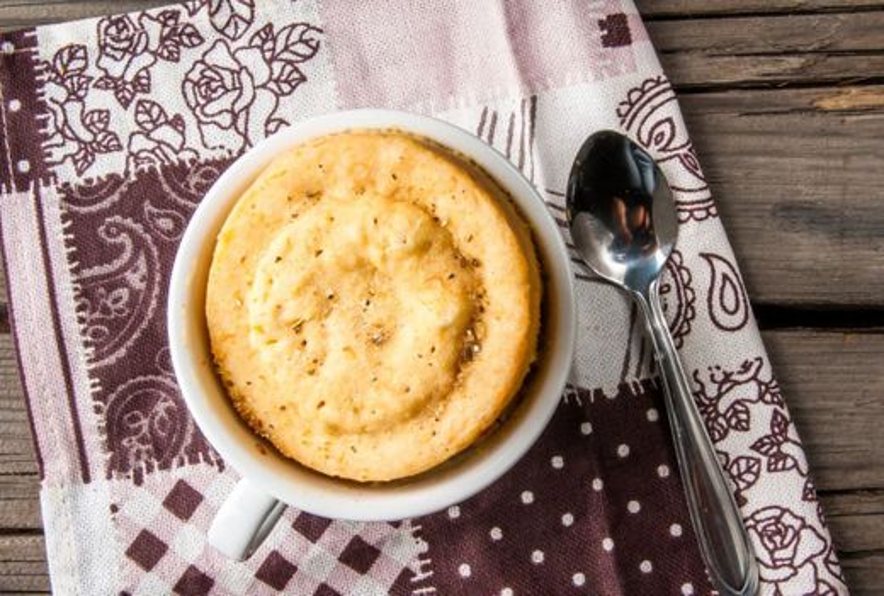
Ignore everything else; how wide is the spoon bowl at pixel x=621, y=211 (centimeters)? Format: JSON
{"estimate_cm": 2.9}

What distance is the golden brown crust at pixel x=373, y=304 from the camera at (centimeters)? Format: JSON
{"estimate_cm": 39.9}

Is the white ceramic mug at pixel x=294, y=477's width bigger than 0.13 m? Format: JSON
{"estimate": false}

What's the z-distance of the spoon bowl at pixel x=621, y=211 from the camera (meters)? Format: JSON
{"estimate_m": 0.459}

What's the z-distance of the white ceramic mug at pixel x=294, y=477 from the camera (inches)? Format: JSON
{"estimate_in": 16.2}

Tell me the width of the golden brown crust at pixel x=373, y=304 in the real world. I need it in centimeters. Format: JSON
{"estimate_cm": 8.1}

